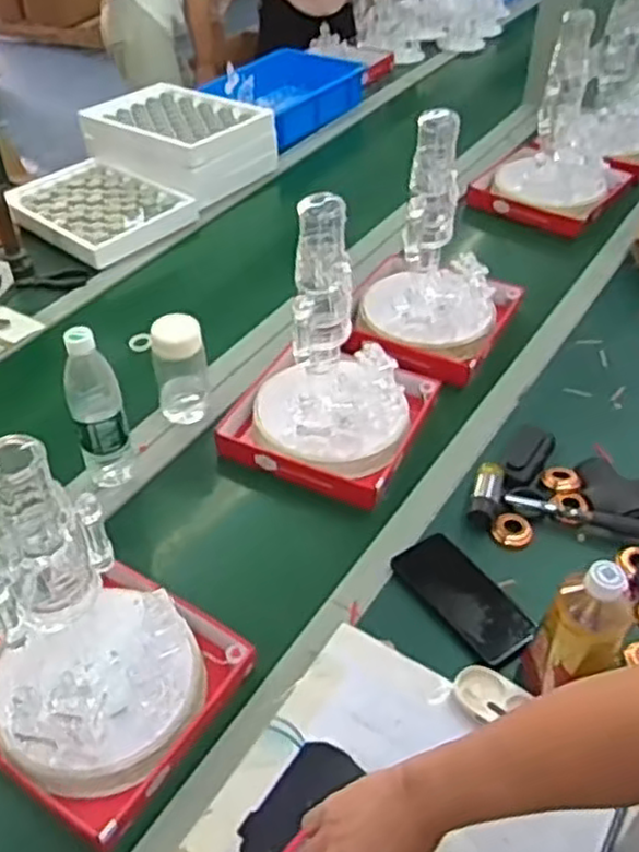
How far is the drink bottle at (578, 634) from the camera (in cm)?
72.5
